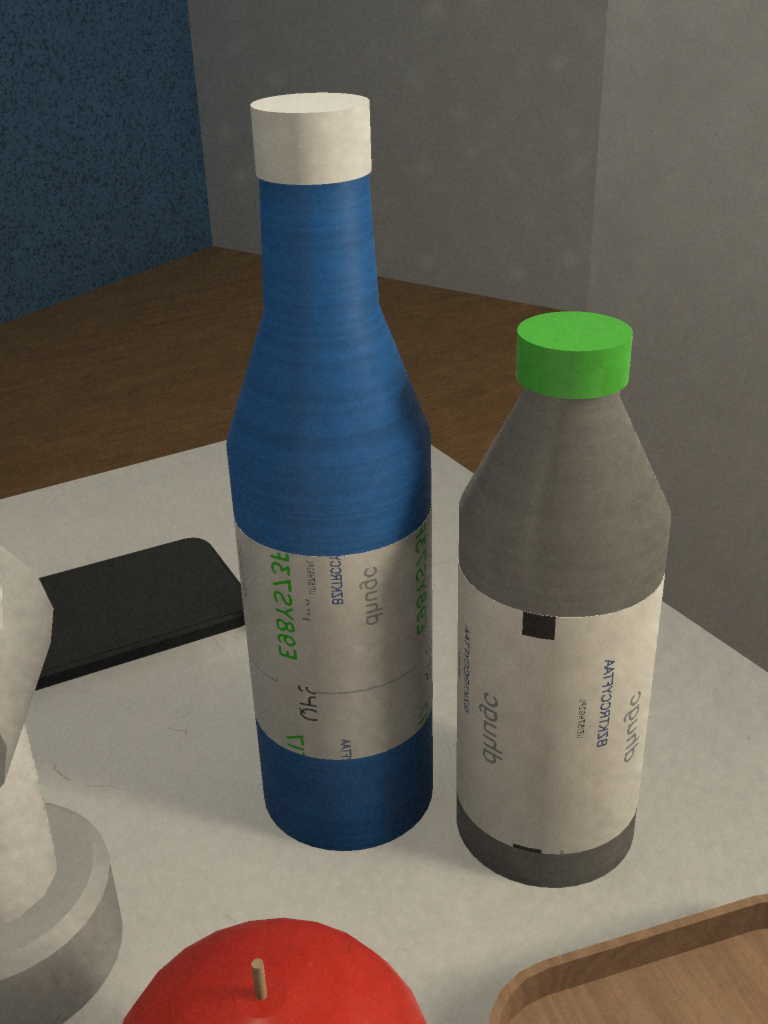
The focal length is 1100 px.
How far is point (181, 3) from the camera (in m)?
3.608
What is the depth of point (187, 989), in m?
0.240
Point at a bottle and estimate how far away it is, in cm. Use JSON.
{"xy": [331, 499], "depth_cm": 29.9}
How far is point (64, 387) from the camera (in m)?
2.897
